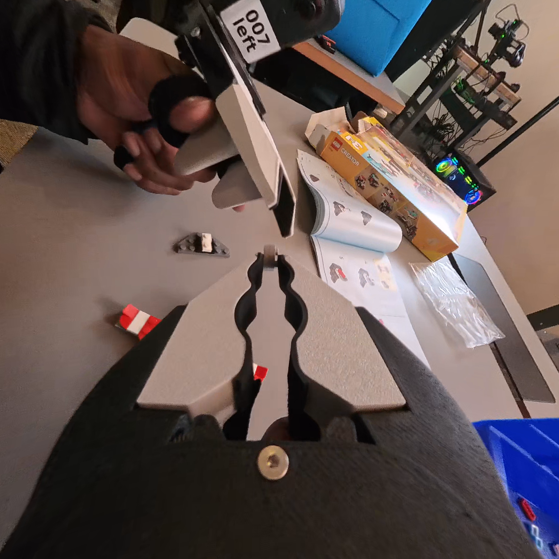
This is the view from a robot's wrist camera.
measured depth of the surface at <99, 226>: 21.1 centimetres
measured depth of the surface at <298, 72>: 93.0 centimetres
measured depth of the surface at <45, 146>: 22.2 centimetres
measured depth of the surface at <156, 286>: 20.8 centimetres
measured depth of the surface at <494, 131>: 265.2 centimetres
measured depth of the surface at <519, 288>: 226.8 centimetres
